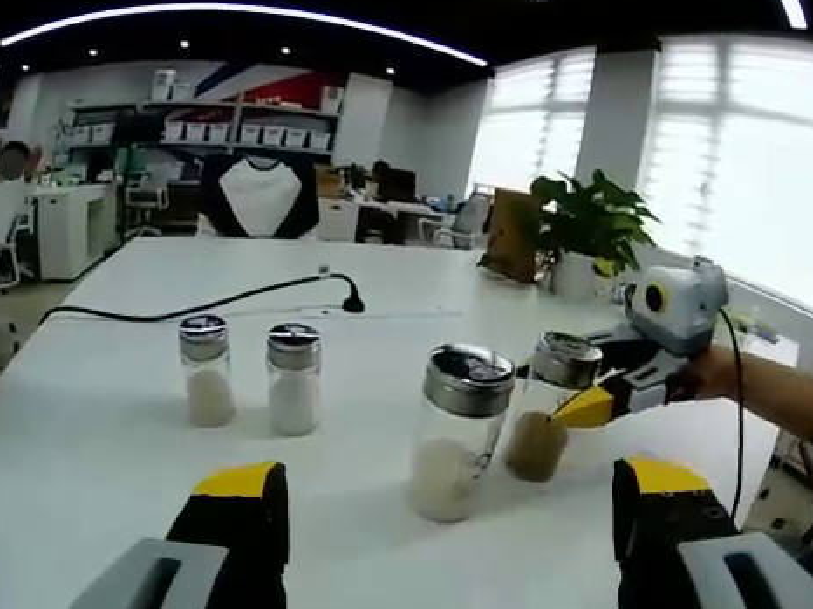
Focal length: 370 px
how wide would u say the seasoning bottle @ (470,379) is
=> 1.8 inches
At what distance from the camera does the seasoning bottle @ (470,379) appear?
=> 7.8 inches
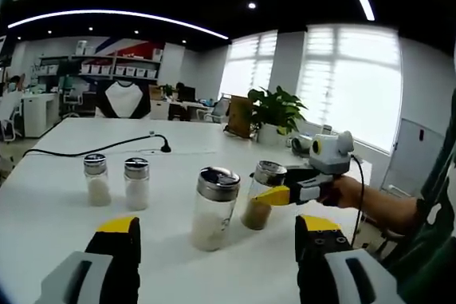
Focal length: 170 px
At what distance from the camera does the seasoning bottle @ (218,186) appear?
=> 7.3 inches
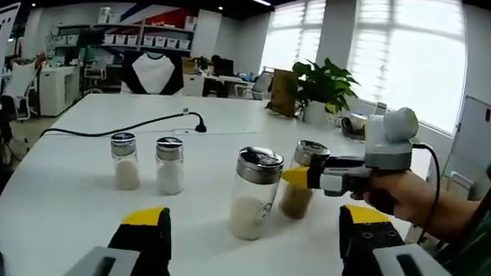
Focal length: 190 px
At what distance from the camera does the seasoning bottle @ (259,164) appear?
=> 7.7 inches
